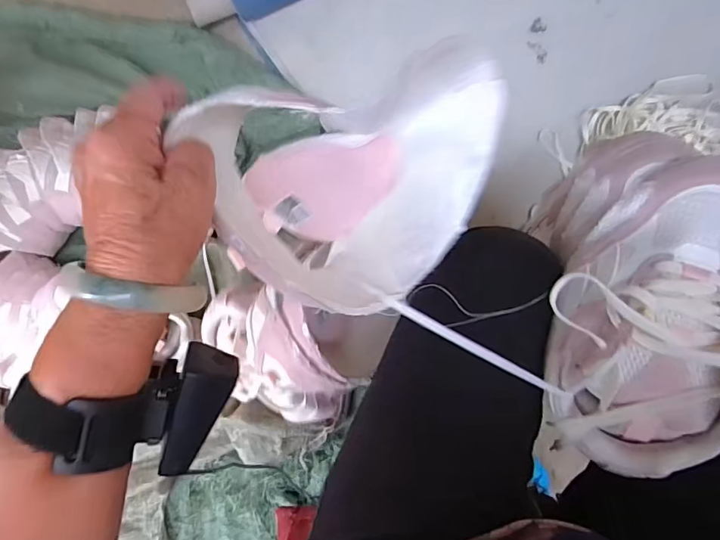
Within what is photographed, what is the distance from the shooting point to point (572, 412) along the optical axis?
0.329 metres

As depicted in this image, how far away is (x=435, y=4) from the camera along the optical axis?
30.89 inches

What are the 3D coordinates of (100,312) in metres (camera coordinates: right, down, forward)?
(-0.115, 0.019, 0.208)

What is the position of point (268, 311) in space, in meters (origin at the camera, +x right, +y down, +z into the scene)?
(-0.087, 0.040, 0.449)

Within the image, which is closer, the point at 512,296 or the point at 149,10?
the point at 512,296

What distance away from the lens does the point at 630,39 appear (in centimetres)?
75.8

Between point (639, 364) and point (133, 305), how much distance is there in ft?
0.982

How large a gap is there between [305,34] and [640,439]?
30.08 inches

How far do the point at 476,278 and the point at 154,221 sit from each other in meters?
0.269

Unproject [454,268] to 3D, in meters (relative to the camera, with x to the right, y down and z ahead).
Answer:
(0.083, -0.002, 0.410)

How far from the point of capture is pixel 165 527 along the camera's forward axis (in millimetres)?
766

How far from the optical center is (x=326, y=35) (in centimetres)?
79.4

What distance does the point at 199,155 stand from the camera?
0.241 metres

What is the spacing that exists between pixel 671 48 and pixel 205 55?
2.499ft

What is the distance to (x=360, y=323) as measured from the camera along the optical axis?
54.0 centimetres

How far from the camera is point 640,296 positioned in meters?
0.280

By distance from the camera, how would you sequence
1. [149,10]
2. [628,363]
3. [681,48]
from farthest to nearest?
[149,10] > [681,48] > [628,363]

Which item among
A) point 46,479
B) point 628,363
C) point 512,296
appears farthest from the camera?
point 512,296

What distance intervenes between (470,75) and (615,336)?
60.8cm

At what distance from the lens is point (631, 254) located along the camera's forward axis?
321mm

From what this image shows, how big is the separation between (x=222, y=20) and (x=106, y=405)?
0.777 m

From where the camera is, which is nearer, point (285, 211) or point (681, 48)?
point (285, 211)

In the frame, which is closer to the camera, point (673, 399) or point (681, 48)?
point (673, 399)
